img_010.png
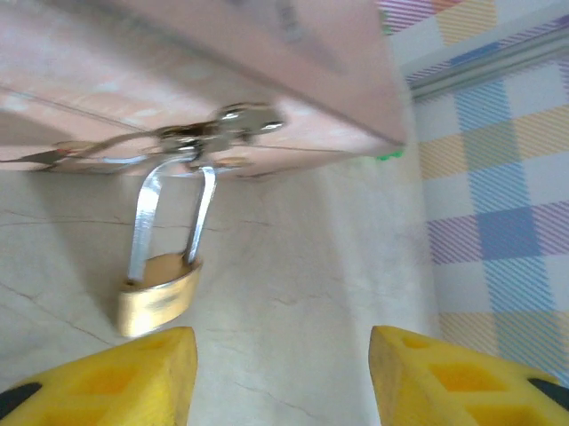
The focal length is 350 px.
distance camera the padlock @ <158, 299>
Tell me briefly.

The padlock @ <158, 299> sits about 0.118 metres away.

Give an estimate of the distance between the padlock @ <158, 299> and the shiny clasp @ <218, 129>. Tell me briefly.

Best guess: 0.065 metres.

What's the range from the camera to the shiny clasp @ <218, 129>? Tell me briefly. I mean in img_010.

Roughly 0.087 metres.

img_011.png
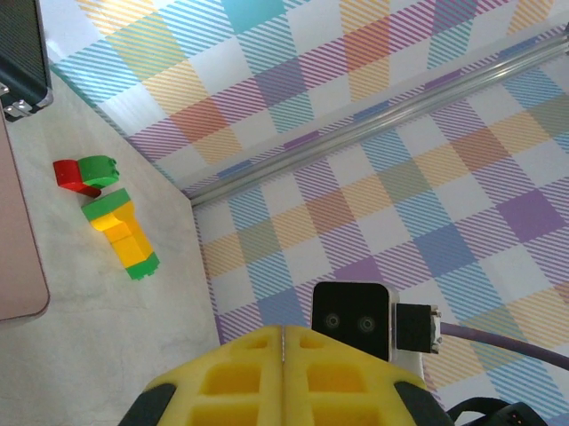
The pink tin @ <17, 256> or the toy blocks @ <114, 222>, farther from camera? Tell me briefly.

That's the toy blocks.

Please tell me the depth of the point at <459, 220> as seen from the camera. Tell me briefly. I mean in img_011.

Roughly 0.710 metres from the viewpoint.

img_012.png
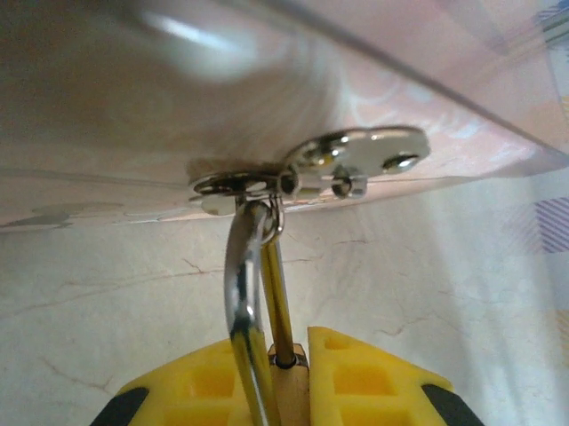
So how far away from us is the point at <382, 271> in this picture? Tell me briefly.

The camera is 0.185 metres from the point at <382, 271>.

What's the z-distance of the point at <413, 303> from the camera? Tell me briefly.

0.202 metres from the camera.

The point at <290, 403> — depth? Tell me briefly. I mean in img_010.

About 0.202 metres from the camera.

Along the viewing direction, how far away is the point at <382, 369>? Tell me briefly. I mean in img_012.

The point at <382, 369> sits about 0.070 metres away.

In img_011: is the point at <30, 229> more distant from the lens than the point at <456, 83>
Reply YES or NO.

NO.

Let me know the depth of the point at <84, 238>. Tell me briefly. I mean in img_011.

It's roughly 0.407 metres from the lens.

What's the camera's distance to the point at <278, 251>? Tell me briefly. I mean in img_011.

Looks like 0.784 metres.

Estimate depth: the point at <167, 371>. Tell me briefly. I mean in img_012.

The point at <167, 371> sits about 0.068 metres away.

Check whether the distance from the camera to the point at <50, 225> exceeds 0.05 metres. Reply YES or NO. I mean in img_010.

YES.

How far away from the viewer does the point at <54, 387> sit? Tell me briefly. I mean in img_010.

The depth is 0.062 metres.

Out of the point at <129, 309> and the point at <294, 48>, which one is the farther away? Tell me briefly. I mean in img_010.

The more distant is the point at <129, 309>.

